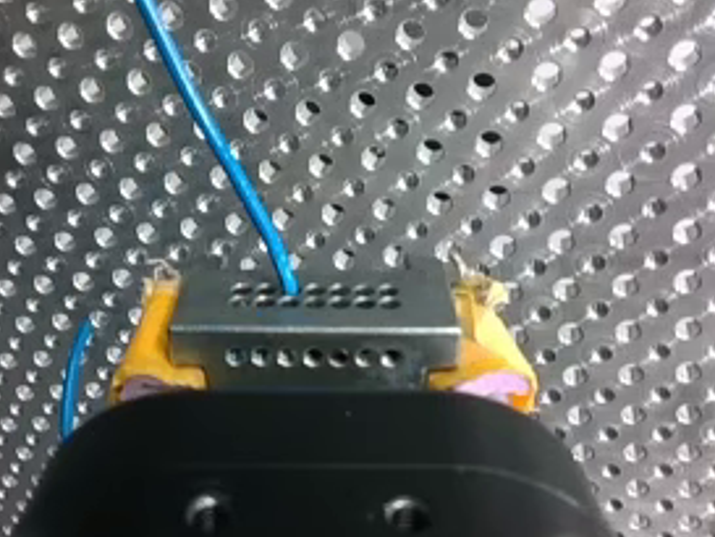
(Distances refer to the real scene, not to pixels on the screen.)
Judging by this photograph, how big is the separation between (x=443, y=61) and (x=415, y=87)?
1.5 cm

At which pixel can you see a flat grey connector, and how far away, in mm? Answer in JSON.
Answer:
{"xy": [315, 302], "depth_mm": 119}

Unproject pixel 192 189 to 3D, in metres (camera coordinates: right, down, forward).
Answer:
(-0.064, -0.030, 0.302)

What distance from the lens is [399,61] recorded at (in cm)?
26.2

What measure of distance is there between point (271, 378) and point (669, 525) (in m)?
0.279

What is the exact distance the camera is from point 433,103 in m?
0.267

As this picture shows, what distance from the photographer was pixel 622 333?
30.0 centimetres

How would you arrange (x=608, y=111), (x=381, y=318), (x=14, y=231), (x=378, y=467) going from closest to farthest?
(x=378, y=467)
(x=381, y=318)
(x=608, y=111)
(x=14, y=231)

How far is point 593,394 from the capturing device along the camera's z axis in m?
0.315

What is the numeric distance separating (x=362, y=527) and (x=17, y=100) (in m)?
0.274

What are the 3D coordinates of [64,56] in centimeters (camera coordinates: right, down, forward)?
(-10.7, -7.7, 28.4)

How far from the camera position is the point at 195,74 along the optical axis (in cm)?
28.2

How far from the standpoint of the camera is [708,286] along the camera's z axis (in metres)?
0.282

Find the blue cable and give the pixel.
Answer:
(192,98)

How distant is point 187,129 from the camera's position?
0.950ft

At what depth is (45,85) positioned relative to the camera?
0.957 ft

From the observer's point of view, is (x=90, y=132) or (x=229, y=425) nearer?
(x=229, y=425)

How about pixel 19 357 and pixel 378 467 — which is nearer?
pixel 378 467

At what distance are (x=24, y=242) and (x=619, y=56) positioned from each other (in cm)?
24.7
